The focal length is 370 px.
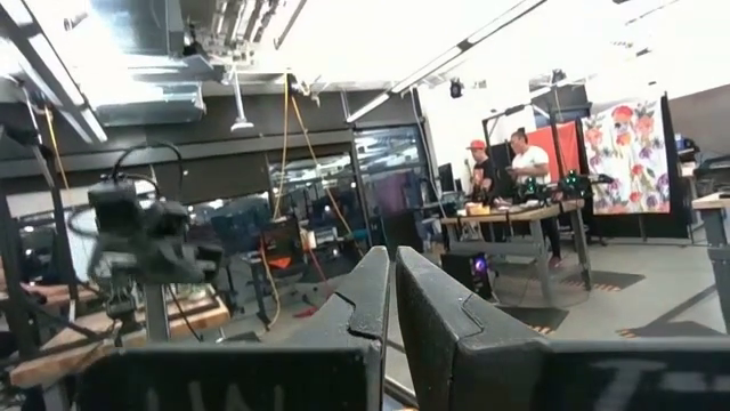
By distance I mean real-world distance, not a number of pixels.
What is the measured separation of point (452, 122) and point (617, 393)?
6233mm

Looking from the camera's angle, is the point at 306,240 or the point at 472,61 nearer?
the point at 306,240

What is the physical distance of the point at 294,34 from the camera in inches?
165.44

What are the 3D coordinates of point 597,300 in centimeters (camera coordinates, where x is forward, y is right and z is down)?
(309.4, 196.8, 78.3)

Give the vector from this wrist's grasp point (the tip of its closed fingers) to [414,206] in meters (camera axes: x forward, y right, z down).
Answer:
(5.984, 0.831, -0.044)

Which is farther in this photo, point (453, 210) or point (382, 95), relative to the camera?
point (382, 95)

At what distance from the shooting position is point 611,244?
15.360ft

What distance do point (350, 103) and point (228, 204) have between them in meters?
2.47

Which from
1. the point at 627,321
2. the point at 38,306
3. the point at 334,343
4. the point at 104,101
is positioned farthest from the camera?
the point at 104,101

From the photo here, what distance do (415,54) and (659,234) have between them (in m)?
3.90

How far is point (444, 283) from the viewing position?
80 millimetres

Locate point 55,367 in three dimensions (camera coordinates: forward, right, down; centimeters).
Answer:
(146.1, -122.4, 63.4)

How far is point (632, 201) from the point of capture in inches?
181.52

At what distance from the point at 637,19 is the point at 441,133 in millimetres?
2850

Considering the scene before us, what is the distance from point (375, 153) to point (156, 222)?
18.363 feet

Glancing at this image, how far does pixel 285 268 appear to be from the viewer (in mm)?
4881

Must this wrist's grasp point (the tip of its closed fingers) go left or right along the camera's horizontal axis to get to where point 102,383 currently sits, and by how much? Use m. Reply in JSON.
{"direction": "left", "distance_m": 0.035}

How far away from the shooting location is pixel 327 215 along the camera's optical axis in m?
5.58

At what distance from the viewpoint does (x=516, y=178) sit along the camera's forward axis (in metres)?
4.06

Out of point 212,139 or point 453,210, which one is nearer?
point 453,210

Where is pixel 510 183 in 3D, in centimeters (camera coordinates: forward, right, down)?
(415.4, 165.1, -27.3)

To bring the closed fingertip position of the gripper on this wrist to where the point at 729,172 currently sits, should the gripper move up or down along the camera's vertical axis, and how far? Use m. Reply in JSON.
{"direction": "up", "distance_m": 0.232}

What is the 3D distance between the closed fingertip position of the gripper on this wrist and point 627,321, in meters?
3.25

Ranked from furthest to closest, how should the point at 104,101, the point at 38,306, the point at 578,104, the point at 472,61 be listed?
the point at 472,61, the point at 578,104, the point at 104,101, the point at 38,306

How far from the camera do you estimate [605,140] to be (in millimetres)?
4771

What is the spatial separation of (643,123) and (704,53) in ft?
3.22

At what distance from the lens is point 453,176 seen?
5098mm
